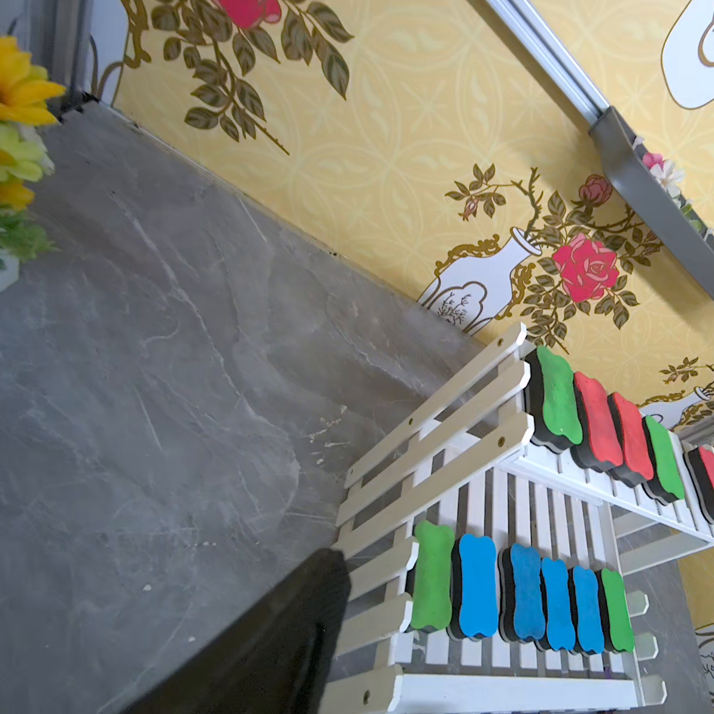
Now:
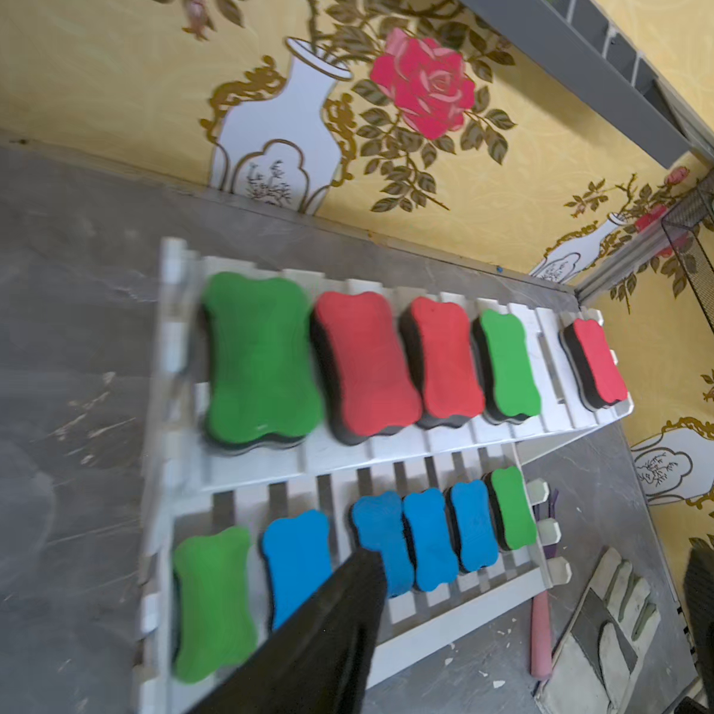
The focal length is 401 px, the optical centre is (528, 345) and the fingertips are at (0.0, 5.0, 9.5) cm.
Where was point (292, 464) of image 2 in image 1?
[554, 464]
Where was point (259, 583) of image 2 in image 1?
[451, 578]
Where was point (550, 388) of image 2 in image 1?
[684, 489]
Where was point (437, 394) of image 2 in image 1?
[630, 454]
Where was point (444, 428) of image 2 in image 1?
[623, 484]
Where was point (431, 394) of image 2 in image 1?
[627, 452]
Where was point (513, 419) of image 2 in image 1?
[662, 498]
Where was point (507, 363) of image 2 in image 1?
[664, 455]
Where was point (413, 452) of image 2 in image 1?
[606, 492]
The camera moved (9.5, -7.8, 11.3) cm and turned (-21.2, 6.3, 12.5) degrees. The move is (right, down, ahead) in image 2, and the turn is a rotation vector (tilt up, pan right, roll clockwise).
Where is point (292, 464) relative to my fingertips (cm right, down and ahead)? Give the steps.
Same point in image 1: (554, 464)
Lens distortion: small
With the camera's turn undone = (554, 464) rotated by (21.2, -6.3, -12.5) degrees = (518, 310)
Parallax in x = 518 - 292 = 226 px
Pixels from centre = 518 - 528 = -10 px
Depth = (focal length · move right - pixels from centre · move ahead) / parallax = (401 · 9.5 - (-10) · 11.3) / 226 = (3809.5 - (-113)) / 226 = 3922.5 / 226 = 17.4 cm
Right of the camera ≈ -10.3 cm
Down from the camera ≈ 4.8 cm
From the fingertips = (right, down, depth) - fingertips = (-10.3, 4.8, 17.4) - (0.0, 5.0, 9.5) = (-10.3, -0.2, 7.9) cm
Would closing now pinch that exact spot? no
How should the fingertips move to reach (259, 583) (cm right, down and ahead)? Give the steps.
Same point in image 1: (451, 578)
Lens distortion: small
With the camera's turn undone = (451, 578) rotated by (21.2, -6.3, -12.5) degrees = (449, 425)
Parallax in x = 449 - 259 = 190 px
Pixels from centre = 449 - 528 = -79 px
Depth = (focal length · move right - pixels from centre · move ahead) / parallax = (401 · 9.5 - (-79) · 11.3) / 190 = (3809.5 - (-892.7)) / 190 = 4702.2 / 190 = 24.7 cm
Right of the camera ≈ -16.7 cm
Down from the camera ≈ 13.8 cm
From the fingertips = (right, down, depth) - fingertips = (-16.7, 13.8, 24.7) - (0.0, 5.0, 9.5) = (-16.7, 8.8, 15.2) cm
Would closing now pinch that exact spot? no
